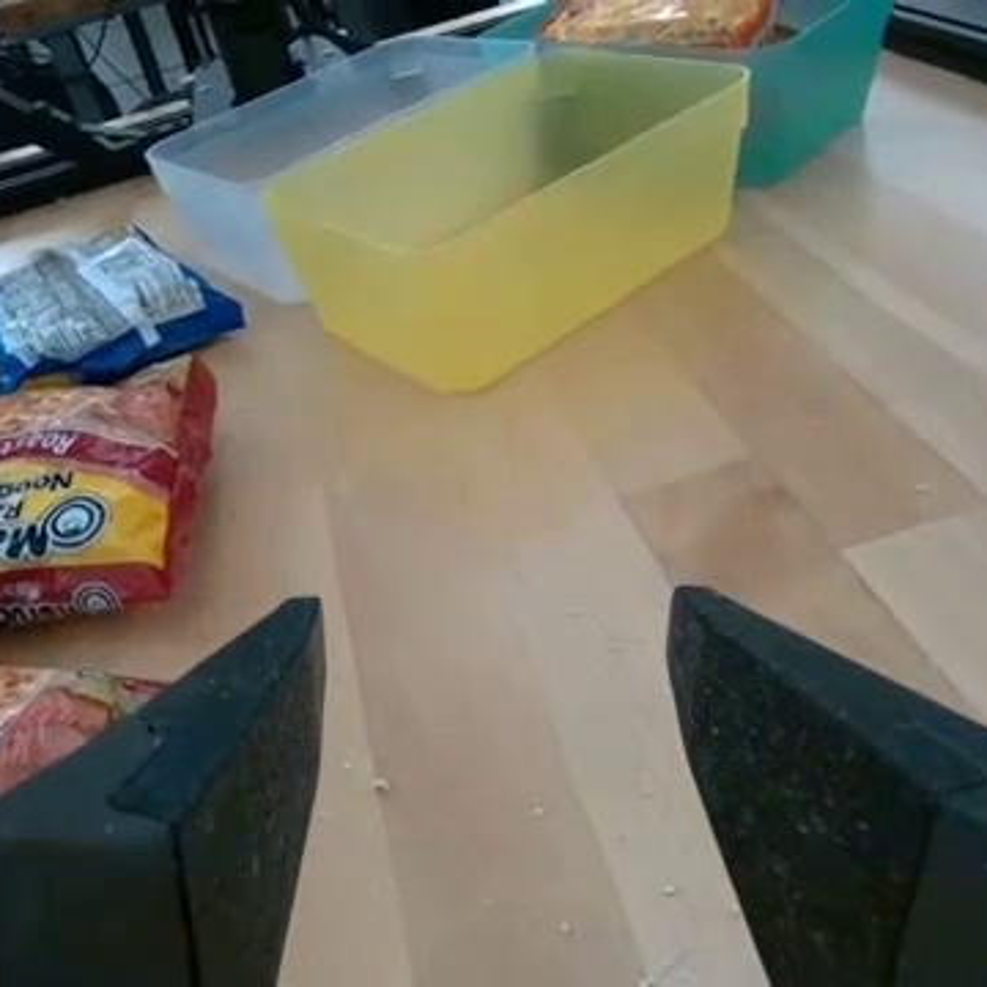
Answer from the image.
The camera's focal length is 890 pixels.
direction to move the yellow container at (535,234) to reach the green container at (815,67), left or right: right
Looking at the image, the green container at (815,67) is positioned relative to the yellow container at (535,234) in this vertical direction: up.
